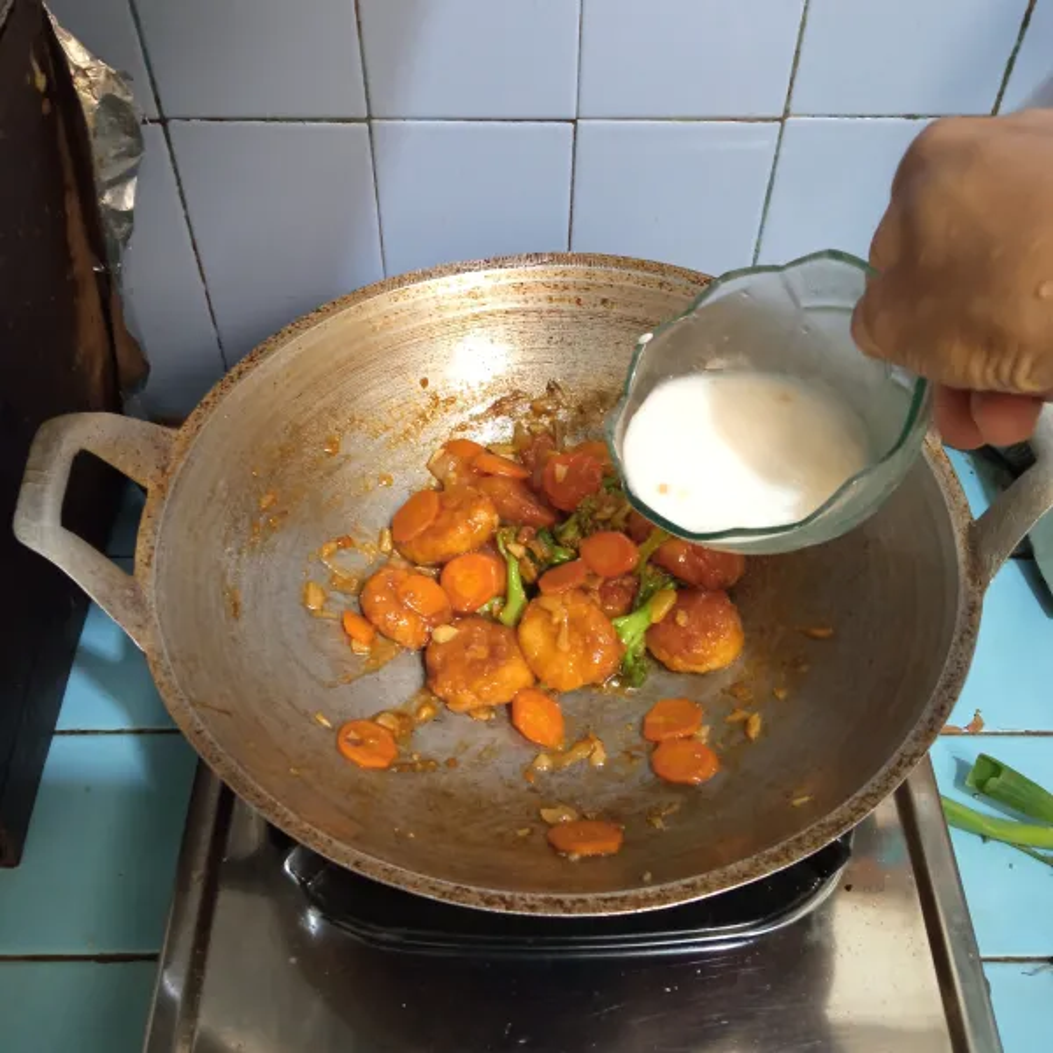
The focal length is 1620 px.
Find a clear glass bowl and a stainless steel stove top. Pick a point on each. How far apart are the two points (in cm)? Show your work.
Clear glass bowl: at (797, 350), depth ≈ 63.3 cm
Stainless steel stove top: at (567, 995), depth ≈ 61.5 cm
Difference in the image plane ≈ 26.3 cm
Depth difference = 63.3 − 61.5 = 1.8 cm
Total distance = √(difference in the image plane² + depth difference²) = √(26.3² + 1.8²) = 26.4 cm
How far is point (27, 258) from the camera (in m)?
0.667
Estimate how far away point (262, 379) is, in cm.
68.0
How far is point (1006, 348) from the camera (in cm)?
47.3
